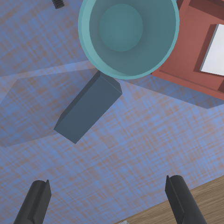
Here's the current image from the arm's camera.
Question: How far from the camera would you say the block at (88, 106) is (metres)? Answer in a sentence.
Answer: Relative to the camera, the block at (88, 106) sits at a depth of 0.232 meters.

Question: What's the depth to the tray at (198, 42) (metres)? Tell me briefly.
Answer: The depth of the tray at (198, 42) is 0.247 meters.

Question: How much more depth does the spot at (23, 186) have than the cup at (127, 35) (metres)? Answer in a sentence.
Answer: The camera's distance to the spot at (23, 186) is greater than its distance to the cup at (127, 35) by 0.101 meters.

